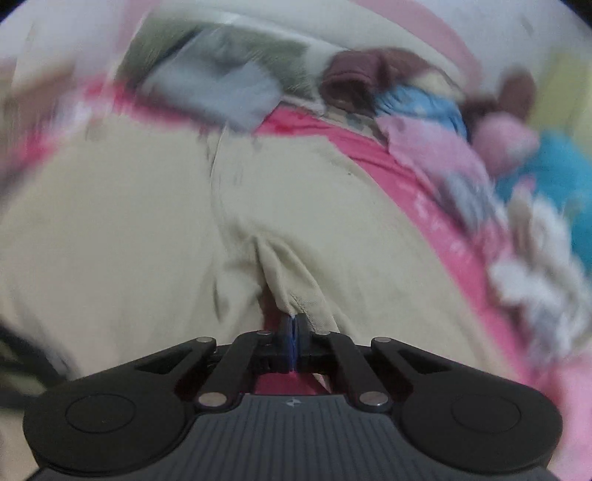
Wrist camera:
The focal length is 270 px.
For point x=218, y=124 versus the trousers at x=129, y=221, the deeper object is point x=218, y=124.
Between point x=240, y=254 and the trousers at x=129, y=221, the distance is 0.11 m.
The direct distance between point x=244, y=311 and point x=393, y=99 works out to 0.80 m.
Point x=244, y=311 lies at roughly 0.18 m from the camera.
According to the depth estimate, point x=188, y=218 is 0.23 m from the camera.
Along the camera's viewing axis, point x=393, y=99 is 0.70 m out.
